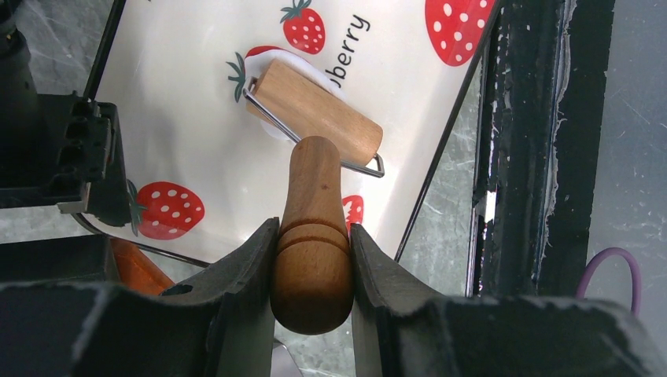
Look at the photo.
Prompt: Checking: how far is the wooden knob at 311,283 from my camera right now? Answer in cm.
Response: Around 9.9 cm

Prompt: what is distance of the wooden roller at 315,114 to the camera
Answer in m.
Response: Around 0.246 m

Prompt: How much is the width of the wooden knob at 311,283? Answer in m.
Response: Around 0.023 m

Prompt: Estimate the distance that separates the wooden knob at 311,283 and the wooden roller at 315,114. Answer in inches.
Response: Around 6.6 in

